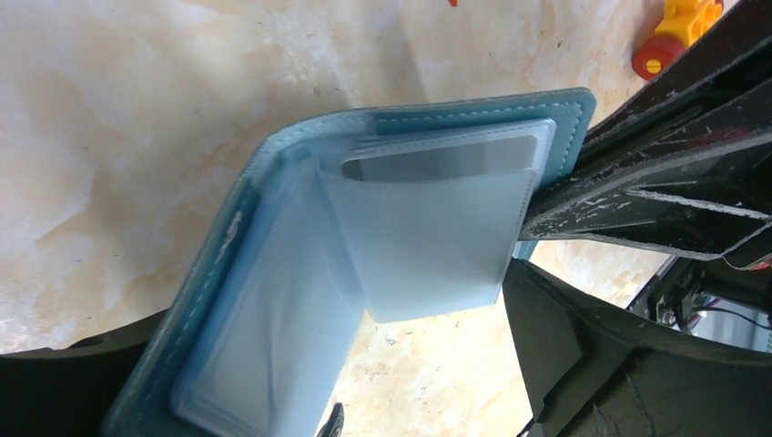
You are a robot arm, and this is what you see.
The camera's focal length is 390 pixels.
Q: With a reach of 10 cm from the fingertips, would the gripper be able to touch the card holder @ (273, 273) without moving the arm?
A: Yes.
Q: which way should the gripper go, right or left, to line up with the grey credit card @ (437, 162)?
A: right
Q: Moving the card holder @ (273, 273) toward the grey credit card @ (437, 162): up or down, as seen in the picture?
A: up
